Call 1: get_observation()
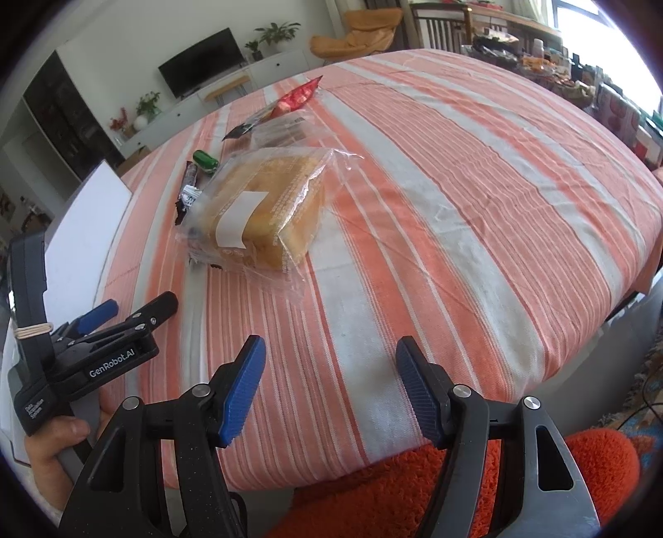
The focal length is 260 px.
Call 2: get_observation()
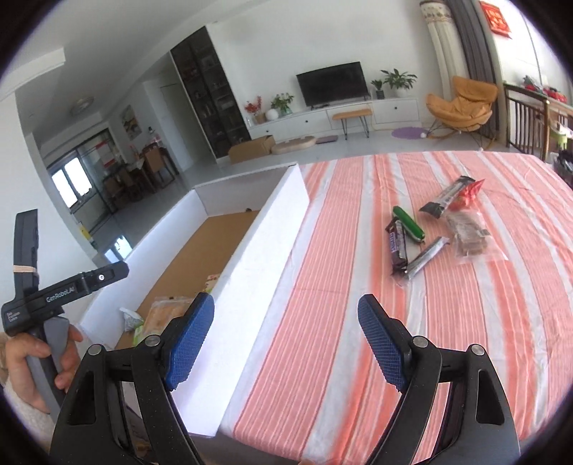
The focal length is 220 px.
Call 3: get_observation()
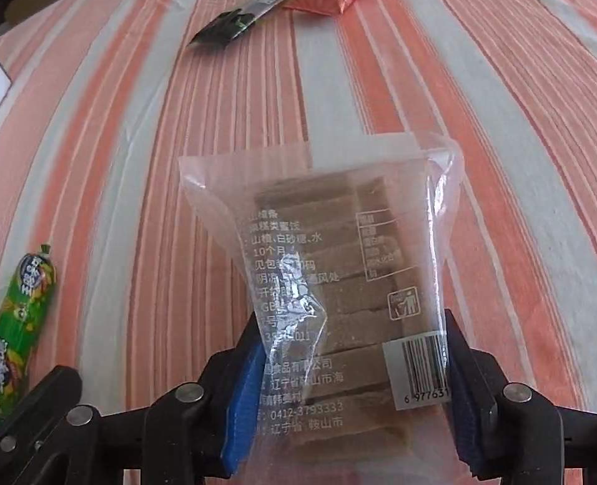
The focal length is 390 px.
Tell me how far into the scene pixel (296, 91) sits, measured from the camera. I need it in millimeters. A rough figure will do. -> Depth: 191 millimetres.
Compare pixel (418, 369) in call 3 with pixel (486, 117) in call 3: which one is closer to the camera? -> Pixel (418, 369) in call 3 is nearer.
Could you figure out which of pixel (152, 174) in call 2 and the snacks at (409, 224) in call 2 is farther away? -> Pixel (152, 174) in call 2 is farther.
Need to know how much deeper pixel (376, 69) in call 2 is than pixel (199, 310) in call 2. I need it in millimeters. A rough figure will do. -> Approximately 1871 millimetres.
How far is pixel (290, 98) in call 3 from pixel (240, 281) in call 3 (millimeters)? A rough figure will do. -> I get 100 millimetres.
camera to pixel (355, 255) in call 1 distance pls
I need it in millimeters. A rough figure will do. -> Somewhere near 160 millimetres.
